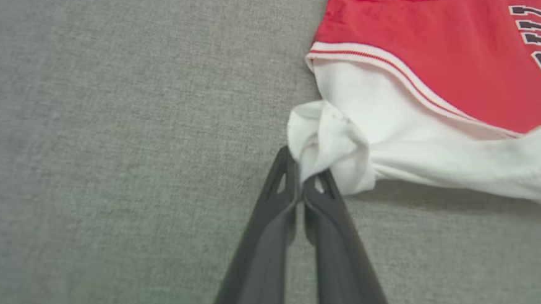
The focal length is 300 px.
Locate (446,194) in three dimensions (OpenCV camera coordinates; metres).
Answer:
(0.087, 0.021, 0.145)

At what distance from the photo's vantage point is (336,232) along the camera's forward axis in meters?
0.071

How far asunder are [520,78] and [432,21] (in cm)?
6.6

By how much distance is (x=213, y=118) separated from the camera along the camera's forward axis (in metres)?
0.144

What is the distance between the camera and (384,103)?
0.506ft

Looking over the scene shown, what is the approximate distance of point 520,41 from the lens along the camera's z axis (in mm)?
192

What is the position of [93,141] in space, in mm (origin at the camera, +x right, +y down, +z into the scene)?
(-77, -5, 134)

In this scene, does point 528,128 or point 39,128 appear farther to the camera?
point 528,128

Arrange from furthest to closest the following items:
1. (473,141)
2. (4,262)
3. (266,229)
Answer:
1. (473,141)
2. (4,262)
3. (266,229)

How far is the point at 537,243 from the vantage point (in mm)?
142

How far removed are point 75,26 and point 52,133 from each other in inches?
2.44

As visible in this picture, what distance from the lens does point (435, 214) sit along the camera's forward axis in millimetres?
141

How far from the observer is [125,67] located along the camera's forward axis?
0.149 metres

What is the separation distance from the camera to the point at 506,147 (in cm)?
13.7

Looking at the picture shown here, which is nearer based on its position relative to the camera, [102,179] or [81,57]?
[102,179]

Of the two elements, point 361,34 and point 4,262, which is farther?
point 361,34

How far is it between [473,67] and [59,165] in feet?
0.737

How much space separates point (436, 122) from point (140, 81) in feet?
0.499

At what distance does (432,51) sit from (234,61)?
0.120 metres

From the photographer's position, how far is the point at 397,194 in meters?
0.142

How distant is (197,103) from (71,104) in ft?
0.183

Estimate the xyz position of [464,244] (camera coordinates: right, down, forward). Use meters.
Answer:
(0.091, 0.044, 0.138)

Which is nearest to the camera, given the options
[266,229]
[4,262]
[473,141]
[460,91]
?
[266,229]
